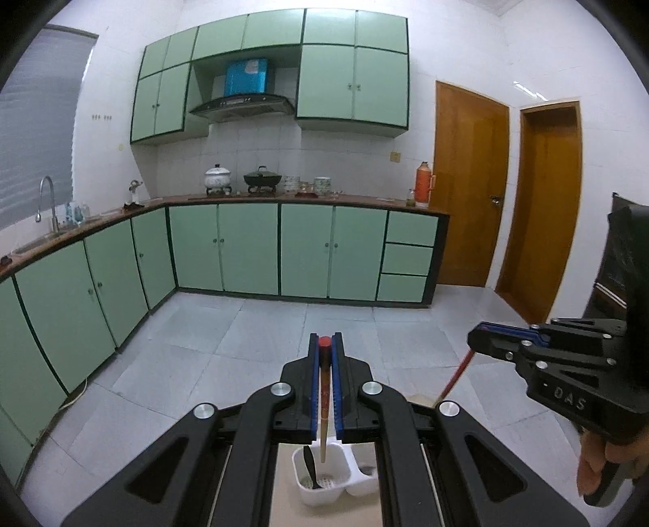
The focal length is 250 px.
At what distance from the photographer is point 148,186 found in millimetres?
1904

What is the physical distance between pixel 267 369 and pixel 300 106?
1.684 m

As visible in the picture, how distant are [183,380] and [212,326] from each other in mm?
512

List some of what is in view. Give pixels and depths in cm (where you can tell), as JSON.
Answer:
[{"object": "blind-covered window", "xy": [36, 134]}, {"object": "pale grey tiled floor", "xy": [284, 324], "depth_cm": 163.8}, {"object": "brown countertop", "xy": [356, 200], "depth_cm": 168.9}]

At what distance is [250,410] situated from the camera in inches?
2.71

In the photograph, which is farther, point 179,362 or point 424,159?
point 424,159

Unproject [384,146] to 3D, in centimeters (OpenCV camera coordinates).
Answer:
(52.0, -111.5, 190.9)

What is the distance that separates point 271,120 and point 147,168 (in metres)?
1.326

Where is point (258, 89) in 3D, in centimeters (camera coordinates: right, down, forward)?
(-50.5, -144.2, 148.2)

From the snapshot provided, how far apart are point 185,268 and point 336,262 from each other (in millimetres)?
1240

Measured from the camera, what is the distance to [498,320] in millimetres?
1756

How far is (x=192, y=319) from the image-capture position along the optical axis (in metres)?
1.582

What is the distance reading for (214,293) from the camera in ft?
6.343

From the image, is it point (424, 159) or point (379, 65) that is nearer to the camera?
point (379, 65)

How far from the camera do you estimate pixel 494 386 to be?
108.3 cm

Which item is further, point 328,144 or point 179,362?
point 328,144

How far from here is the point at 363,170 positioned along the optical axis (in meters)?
2.004

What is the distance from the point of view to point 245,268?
1816 millimetres
